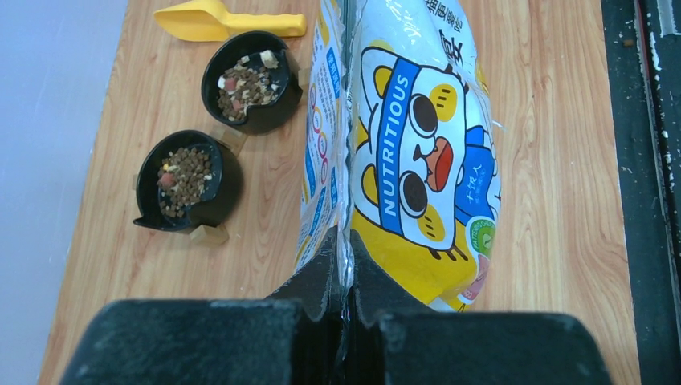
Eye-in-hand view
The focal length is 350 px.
<question>Of the two, the point at x=449, y=221 and the point at x=533, y=160, which one is farther back?</question>
<answer>the point at x=533, y=160</answer>
<question>Find the depth of the point at x=572, y=245.</question>
<answer>33 centimetres</answer>
<question>how far is it the point at x=572, y=245 to the point at x=514, y=91</question>
<answer>17 centimetres</answer>
<question>Of the point at x=70, y=348 and the point at x=661, y=116, which lies nearer to the camera?</question>
<answer>the point at x=661, y=116</answer>
<question>Depth comparison between the point at x=514, y=91 and the point at x=468, y=176: which is farther?</question>
<answer>the point at x=514, y=91</answer>
<question>From the point at x=533, y=160, how far is the point at x=468, y=176?</question>
<answer>17 centimetres</answer>
<question>Estimate the real-world distance between the point at x=449, y=221 and the point at x=661, y=116.</question>
<answer>28 centimetres</answer>
